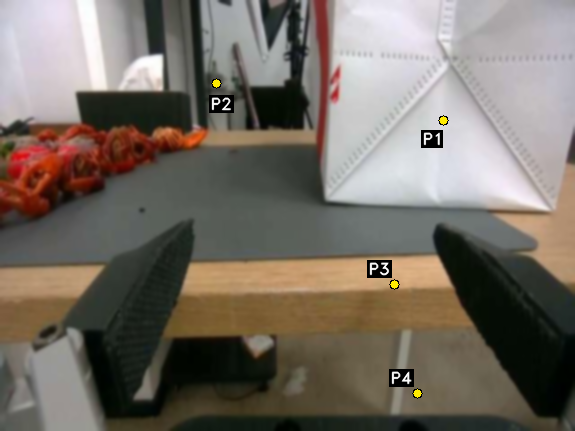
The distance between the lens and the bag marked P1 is 24 centimeters.
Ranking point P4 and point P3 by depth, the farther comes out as point P4.
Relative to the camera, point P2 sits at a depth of 187 centimeters.
